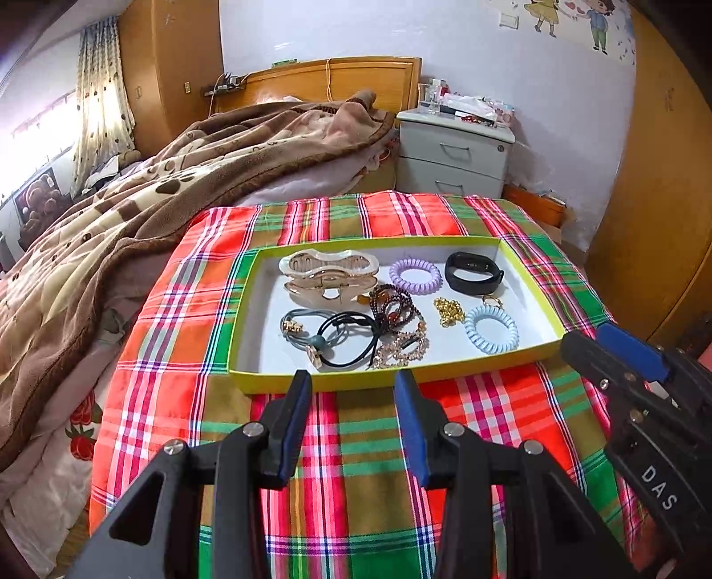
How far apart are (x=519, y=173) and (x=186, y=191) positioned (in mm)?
1190

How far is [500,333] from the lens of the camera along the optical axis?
226 mm

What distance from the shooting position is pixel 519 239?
13.22 inches

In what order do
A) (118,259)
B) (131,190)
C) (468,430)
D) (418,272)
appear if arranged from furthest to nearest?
(131,190), (118,259), (418,272), (468,430)

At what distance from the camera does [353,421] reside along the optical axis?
0.184 metres

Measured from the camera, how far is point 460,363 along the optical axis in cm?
17.6

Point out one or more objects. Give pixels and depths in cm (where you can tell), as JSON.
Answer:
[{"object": "rhinestone clip", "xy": [401, 350], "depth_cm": 21.9}, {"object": "yellow-green tray", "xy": [388, 377], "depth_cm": 18.1}, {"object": "brown blanket", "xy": [134, 214]}, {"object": "plaid cloth", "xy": [370, 450], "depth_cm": 16.9}, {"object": "dark bead bracelet", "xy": [394, 307]}, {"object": "grey nightstand", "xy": [454, 156], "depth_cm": 77.1}]

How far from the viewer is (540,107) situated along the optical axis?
762mm

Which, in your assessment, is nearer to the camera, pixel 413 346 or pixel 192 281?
pixel 413 346

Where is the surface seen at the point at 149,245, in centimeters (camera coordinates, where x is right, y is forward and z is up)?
(-34.6, 36.6, 10.3)

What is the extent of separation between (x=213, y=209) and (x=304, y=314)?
288mm

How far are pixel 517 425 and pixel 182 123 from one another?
2.164m

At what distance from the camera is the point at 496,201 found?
16.59 inches

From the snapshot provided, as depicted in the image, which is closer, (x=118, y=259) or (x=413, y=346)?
(x=413, y=346)

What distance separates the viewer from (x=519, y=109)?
0.828m

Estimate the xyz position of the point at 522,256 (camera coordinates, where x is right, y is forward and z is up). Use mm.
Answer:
(226, 308, 66)

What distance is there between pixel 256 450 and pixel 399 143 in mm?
995

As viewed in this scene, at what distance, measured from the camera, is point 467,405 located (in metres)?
0.187
